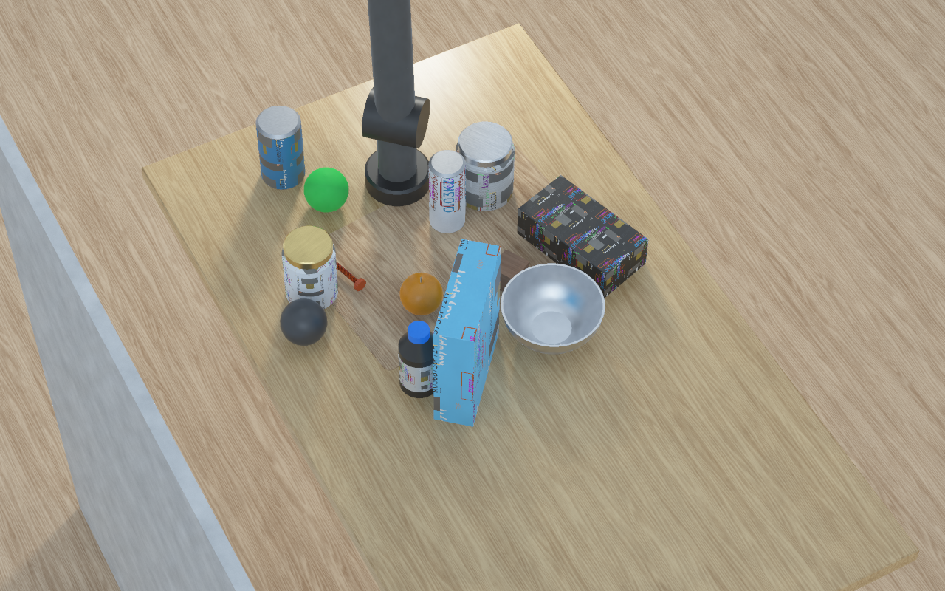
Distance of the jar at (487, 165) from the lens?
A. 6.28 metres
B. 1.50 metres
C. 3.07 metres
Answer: C
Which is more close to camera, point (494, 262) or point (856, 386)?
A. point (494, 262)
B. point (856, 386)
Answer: A
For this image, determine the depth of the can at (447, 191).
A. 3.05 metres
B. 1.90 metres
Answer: A
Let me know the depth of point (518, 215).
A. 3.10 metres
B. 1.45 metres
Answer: A
